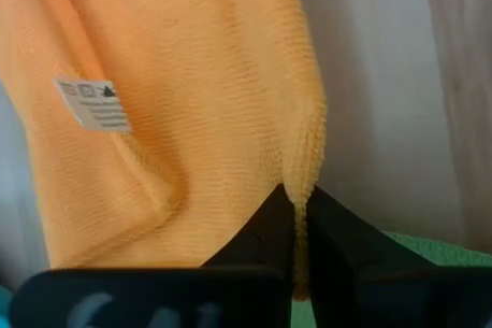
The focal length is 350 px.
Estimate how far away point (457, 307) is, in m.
0.04
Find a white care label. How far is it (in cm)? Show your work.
Location: (89, 96)
Edge pixels: (91, 129), (94, 80)
Span in the image = √((94 - 91)² + (129 - 80)²) = 49 px
Actual span ≈ 1.9 cm
Distance from the camera = focal length × actual span / span in the image = 350 × 1.9 / 49 = 13.6 cm
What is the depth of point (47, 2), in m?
0.14
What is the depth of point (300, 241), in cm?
9.0
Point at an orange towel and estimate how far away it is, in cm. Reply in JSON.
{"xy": [168, 17], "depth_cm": 13.1}
